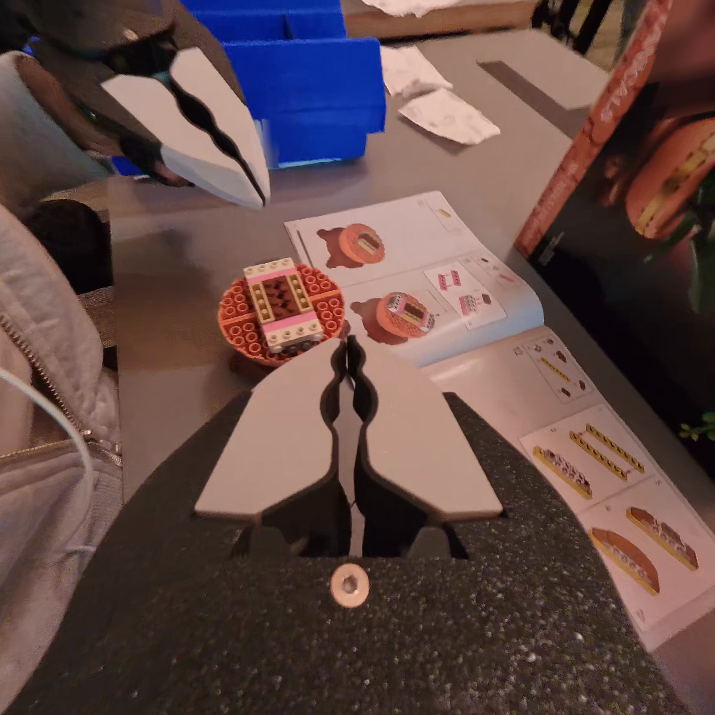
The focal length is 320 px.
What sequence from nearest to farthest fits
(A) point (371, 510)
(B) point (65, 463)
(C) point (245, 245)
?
(A) point (371, 510) < (B) point (65, 463) < (C) point (245, 245)

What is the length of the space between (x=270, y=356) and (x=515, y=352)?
0.641ft

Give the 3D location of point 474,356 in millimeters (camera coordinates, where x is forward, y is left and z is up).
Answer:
(260, -94, 0)

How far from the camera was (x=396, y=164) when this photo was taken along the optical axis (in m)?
0.388

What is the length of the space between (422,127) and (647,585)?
0.508 m

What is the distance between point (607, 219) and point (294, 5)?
45.2 centimetres

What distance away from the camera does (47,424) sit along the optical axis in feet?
0.586

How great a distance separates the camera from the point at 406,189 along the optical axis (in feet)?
1.195

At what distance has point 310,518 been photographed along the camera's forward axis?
70mm

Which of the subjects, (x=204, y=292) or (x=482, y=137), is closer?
(x=204, y=292)

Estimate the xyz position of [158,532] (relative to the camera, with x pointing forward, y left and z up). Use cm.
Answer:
(5.8, 3.7, -3.3)

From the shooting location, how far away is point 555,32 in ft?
6.398

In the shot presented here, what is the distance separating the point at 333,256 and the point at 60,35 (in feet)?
0.665

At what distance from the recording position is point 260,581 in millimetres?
48

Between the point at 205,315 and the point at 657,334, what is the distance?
0.339 m

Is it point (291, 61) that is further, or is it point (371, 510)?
point (291, 61)

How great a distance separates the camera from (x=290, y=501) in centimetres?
6.4

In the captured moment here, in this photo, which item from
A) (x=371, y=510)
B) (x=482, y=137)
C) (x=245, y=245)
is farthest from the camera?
(x=482, y=137)

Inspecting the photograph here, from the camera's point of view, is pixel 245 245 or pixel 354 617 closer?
pixel 354 617

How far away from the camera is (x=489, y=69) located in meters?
0.529

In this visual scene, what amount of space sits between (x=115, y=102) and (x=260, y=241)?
0.487 feet

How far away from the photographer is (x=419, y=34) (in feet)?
1.875

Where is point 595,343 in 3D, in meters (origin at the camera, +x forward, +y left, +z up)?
(0.273, -0.200, 0.011)
